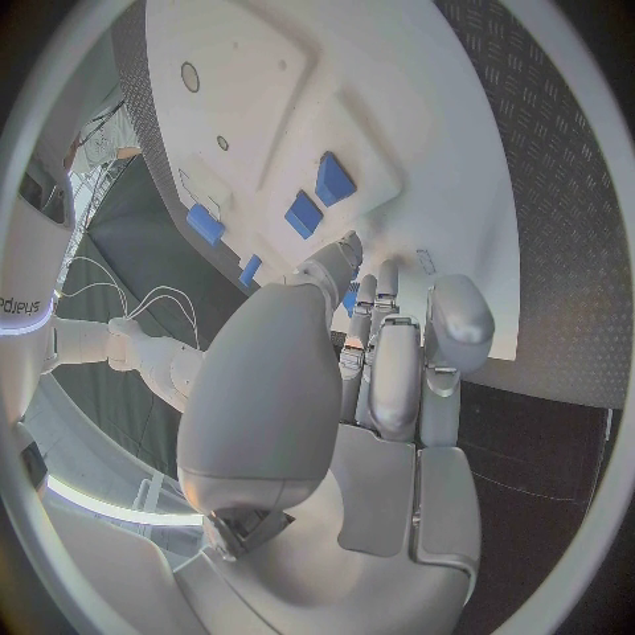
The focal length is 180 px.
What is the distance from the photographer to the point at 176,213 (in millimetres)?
404

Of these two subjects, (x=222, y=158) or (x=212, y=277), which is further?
(x=212, y=277)

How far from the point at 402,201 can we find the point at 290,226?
0.11 metres

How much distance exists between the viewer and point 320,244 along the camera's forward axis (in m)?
0.16

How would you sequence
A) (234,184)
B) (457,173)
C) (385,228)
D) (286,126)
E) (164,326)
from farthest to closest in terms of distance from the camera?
(164,326), (234,184), (385,228), (286,126), (457,173)

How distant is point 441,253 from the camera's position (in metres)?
0.10

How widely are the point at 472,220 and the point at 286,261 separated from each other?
0.20 m

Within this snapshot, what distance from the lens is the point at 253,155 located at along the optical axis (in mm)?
109

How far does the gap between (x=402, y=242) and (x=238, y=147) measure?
0.14 meters

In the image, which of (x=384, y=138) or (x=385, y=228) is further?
(x=385, y=228)

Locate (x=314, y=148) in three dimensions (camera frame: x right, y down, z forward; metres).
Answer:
(-0.004, -0.078, 0.086)

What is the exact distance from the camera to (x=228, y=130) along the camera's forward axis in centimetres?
9.7

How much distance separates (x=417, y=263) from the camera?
4.63 inches

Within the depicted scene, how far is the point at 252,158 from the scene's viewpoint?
0.367 feet

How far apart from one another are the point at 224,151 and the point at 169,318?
1.35 meters

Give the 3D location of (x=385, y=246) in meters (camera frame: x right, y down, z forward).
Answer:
(0.048, -0.042, 0.124)

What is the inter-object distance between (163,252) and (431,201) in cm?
160.5

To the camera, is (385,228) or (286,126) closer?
(286,126)

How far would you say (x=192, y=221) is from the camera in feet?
0.77

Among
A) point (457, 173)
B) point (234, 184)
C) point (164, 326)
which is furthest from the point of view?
point (164, 326)

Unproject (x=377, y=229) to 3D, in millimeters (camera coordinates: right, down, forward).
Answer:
(40, -50, 116)

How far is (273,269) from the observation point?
0.886ft
